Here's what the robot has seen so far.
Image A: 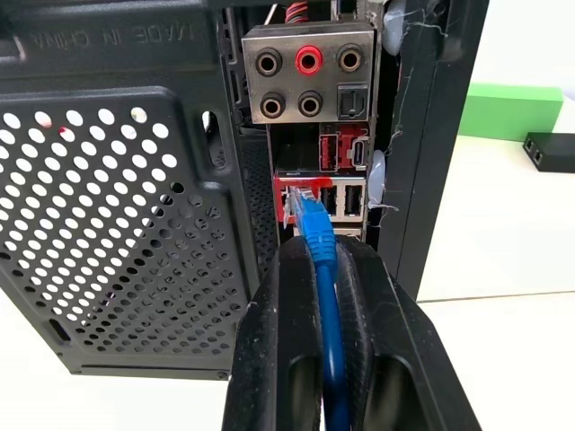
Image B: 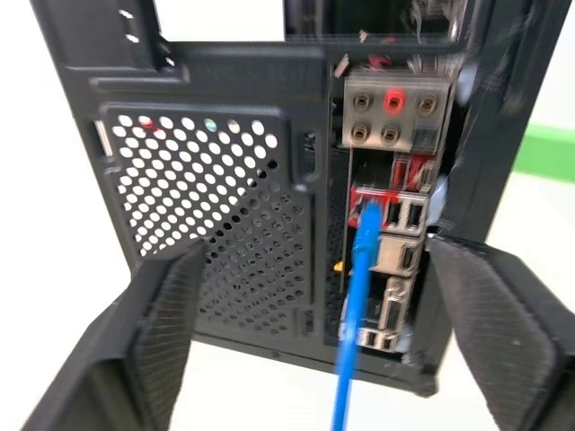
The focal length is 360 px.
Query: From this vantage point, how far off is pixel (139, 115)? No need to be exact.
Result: 15 cm
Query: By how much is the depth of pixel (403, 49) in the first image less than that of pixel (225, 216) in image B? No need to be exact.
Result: 8 cm
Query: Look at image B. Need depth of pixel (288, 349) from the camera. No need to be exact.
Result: 22 cm
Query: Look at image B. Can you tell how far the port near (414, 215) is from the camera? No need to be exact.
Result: 15 cm
